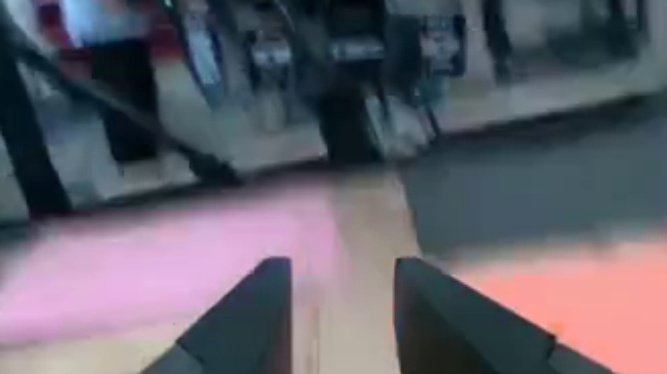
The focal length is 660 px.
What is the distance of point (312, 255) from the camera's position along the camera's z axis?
57.9cm

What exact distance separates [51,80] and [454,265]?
1.639 feet

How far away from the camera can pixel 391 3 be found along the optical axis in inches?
22.01

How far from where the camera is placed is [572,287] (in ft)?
1.49

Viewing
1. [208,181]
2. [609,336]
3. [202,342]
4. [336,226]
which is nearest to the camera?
[202,342]

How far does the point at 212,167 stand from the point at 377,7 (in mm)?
311

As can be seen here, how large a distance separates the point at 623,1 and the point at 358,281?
3375 mm

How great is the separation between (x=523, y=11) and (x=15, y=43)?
3.08 metres

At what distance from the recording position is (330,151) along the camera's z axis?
0.75 m

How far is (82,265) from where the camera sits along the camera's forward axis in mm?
664

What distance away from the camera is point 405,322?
0.321ft

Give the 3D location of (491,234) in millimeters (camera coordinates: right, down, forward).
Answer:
(128, 39, 552)

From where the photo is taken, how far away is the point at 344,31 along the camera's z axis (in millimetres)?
553

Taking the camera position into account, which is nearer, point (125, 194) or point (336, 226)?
point (336, 226)

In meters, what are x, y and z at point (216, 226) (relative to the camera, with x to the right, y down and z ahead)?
(-0.124, 0.042, 0.689)

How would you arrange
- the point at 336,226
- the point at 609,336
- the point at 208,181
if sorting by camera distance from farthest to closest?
the point at 208,181 > the point at 336,226 > the point at 609,336

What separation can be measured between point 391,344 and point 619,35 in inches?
135.34

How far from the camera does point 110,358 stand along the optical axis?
47.7 centimetres

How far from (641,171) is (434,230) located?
0.663ft

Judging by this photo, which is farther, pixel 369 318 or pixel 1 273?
pixel 1 273

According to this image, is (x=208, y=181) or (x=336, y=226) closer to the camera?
(x=336, y=226)

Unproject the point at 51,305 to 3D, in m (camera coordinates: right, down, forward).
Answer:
(-0.258, 0.109, 0.587)

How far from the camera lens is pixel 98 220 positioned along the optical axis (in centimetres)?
78.4
